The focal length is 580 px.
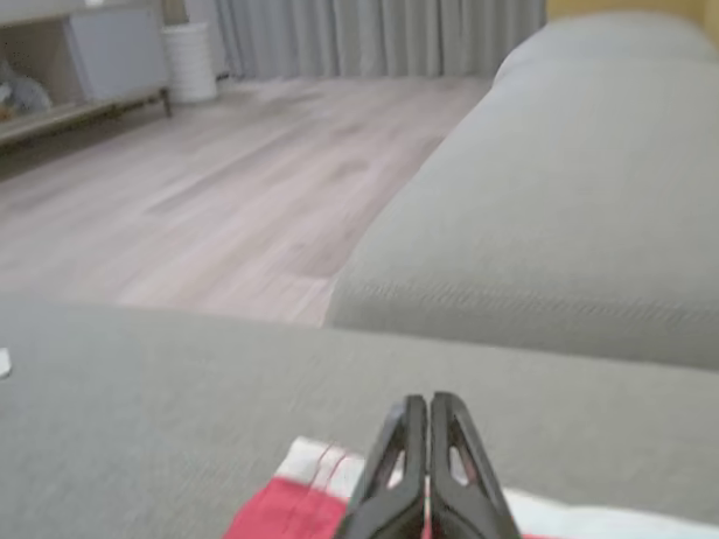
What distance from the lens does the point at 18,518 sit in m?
0.222

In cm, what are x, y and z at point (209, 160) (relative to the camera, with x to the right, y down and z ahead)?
(-53.0, -37.9, 222.7)

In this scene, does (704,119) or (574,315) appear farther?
(704,119)

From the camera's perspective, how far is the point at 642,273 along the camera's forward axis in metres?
0.424

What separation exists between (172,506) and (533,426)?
0.493ft

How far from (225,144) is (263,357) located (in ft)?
7.323

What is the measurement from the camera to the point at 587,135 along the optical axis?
0.693m

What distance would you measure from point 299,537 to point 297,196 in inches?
65.05

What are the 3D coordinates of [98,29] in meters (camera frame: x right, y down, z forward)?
(-1.019, -0.930, 2.554)

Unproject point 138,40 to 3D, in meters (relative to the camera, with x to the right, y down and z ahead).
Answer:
(-0.934, -0.962, 2.748)

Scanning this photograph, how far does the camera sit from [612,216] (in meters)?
0.488

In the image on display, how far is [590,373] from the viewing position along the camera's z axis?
0.919 ft

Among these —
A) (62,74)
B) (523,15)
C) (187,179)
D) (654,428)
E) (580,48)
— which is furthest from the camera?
(523,15)

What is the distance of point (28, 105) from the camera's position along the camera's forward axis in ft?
8.127

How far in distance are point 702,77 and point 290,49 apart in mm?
3103

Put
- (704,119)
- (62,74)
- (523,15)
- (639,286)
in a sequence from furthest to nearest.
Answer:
(523,15), (62,74), (704,119), (639,286)

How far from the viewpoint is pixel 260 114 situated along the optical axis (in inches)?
114.43

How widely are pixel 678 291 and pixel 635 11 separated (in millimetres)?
2352

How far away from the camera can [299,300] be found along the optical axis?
118.3cm

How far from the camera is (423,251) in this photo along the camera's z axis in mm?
500

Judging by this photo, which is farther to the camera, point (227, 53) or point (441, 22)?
point (227, 53)

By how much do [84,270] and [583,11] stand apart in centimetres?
219.4

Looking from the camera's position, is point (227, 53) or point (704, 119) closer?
point (704, 119)
